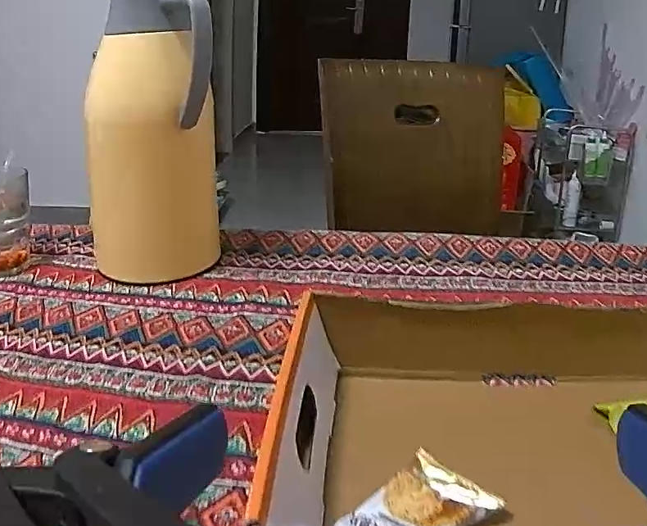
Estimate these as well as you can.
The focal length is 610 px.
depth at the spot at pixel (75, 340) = 50.9cm
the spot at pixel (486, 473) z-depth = 36.1cm
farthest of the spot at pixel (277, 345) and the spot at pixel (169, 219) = the spot at pixel (169, 219)
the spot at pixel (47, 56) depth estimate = 263.8cm
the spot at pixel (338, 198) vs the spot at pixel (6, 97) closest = the spot at pixel (338, 198)
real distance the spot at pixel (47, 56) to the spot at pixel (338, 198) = 215.9cm
